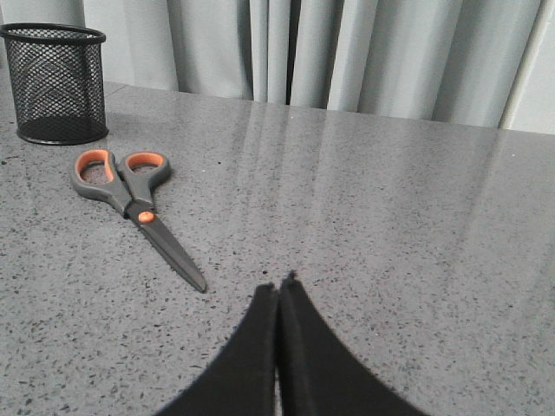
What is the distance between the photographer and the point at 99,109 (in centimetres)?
43.0

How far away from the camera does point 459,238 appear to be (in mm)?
324

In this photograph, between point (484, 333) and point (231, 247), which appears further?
point (231, 247)

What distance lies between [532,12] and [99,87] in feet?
1.839

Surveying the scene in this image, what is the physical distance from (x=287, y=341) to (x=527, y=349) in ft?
0.642

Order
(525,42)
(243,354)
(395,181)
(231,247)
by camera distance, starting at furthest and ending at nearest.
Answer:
(525,42)
(395,181)
(231,247)
(243,354)

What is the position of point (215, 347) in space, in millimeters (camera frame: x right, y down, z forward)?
(-31, 71, 203)

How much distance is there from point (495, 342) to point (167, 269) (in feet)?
0.608

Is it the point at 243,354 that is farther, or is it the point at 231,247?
the point at 231,247

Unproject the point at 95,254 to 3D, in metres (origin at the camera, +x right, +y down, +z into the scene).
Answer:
(-0.112, 0.033, 0.258)

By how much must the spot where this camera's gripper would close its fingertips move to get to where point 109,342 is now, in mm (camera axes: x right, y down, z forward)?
(-80, 35, 82)

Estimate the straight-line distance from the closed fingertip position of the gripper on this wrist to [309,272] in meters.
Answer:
0.149

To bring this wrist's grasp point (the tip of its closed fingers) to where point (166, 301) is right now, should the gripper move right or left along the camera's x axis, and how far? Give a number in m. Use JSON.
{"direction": "left", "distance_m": 0.062}

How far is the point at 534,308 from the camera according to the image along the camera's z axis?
25.6 cm

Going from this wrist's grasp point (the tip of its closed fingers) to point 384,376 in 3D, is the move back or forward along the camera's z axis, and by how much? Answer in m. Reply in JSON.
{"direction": "forward", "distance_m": 0.082}

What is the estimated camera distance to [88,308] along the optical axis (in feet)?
0.713

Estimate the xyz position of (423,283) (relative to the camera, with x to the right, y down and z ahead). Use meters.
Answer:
(0.089, 0.053, 0.266)

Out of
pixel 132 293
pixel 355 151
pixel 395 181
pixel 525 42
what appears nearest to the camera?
pixel 132 293

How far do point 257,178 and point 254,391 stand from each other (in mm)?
325

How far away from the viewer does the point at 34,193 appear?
317 millimetres

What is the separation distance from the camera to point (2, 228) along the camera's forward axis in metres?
0.272

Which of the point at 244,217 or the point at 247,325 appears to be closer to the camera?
the point at 247,325

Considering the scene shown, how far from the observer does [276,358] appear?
8.2cm

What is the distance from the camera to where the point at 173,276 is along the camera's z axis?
0.247 m

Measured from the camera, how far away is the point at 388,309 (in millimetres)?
241

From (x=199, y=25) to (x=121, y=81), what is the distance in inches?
5.69

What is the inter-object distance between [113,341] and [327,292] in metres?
0.117
